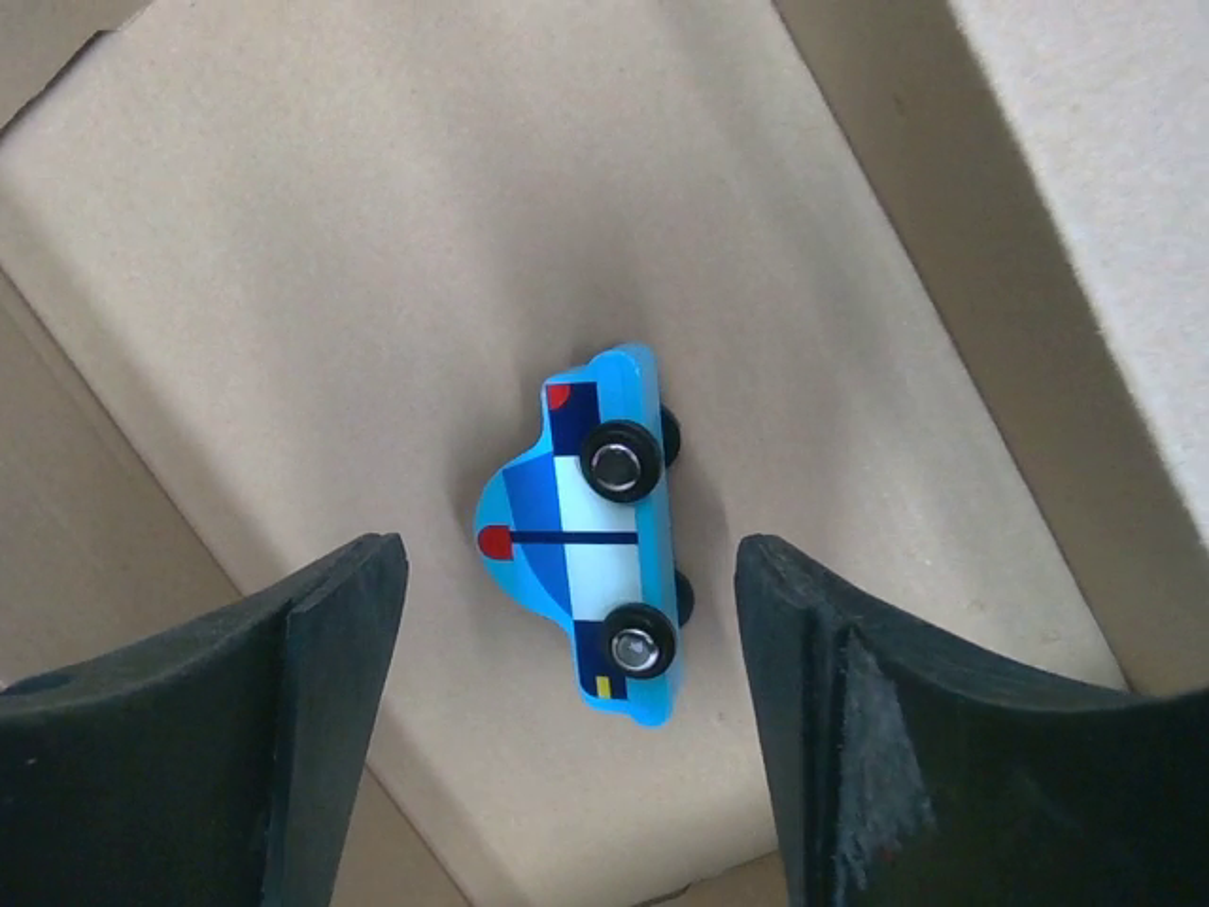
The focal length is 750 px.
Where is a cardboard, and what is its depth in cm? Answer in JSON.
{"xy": [312, 231], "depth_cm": 16.3}
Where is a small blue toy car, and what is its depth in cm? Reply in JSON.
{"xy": [573, 520], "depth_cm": 15.2}
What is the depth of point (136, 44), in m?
0.158
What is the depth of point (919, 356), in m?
0.152
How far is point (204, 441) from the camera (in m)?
0.181
